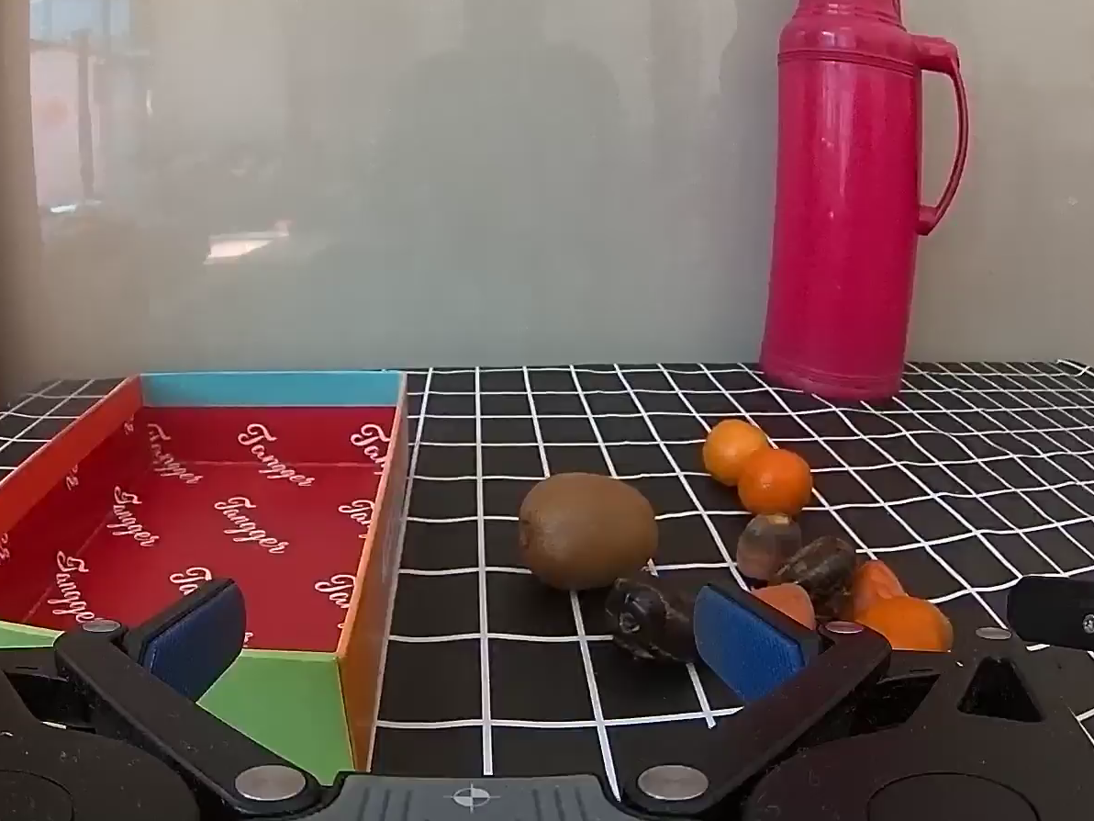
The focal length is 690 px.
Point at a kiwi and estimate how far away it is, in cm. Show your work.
Position in the image: (587, 529)
Opposite edges: (587, 474), (587, 588)
Size in pixels = 588 − 474 = 114 px
True size ≈ 4.7 cm
Distance from the camera = focal length × true size ÷ size in pixels = 690 × 4.7 ÷ 114 = 28.4 cm
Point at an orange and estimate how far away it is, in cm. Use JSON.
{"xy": [775, 483], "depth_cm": 31.4}
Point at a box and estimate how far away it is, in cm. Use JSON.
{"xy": [271, 483], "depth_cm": 36.8}
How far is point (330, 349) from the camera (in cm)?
59.8
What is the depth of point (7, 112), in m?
0.506
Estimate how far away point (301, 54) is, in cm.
50.8
